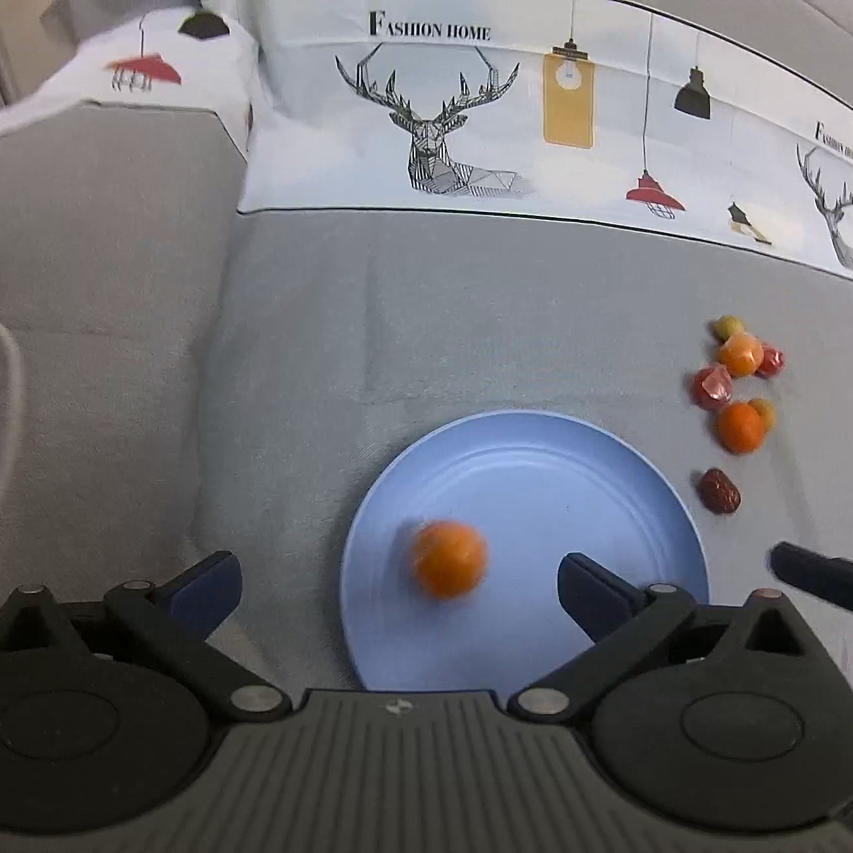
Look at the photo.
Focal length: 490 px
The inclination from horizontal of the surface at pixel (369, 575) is 32°.
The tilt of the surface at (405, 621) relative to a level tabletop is 10°.
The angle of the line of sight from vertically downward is 31°.
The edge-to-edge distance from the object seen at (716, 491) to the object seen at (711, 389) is 61 millimeters.
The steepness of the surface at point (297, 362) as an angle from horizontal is 0°.
